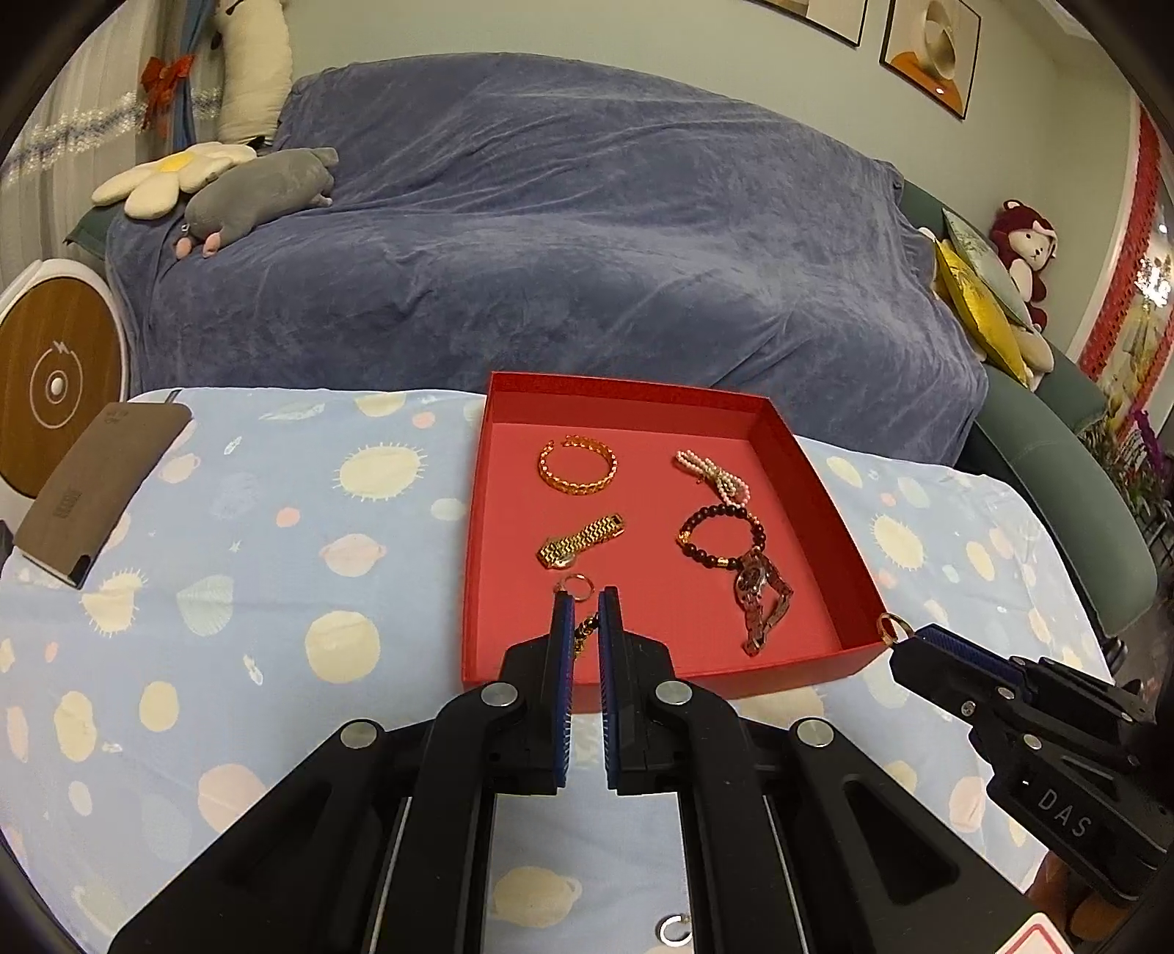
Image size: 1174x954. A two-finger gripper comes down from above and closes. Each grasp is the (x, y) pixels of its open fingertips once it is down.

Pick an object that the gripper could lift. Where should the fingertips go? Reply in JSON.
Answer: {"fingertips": [[571, 512], [626, 556]]}

